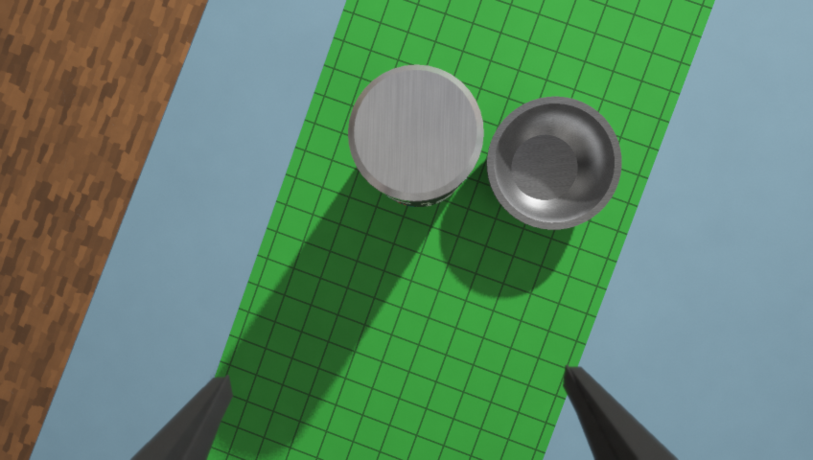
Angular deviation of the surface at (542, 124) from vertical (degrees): 48
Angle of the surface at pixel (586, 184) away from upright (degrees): 48
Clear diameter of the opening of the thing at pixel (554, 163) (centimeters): 8.3
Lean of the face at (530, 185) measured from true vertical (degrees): 90
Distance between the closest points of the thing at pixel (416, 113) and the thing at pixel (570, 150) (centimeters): 1.2
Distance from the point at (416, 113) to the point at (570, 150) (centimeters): 15.5
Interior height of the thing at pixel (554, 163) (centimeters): 2.7
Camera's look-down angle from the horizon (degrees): 87
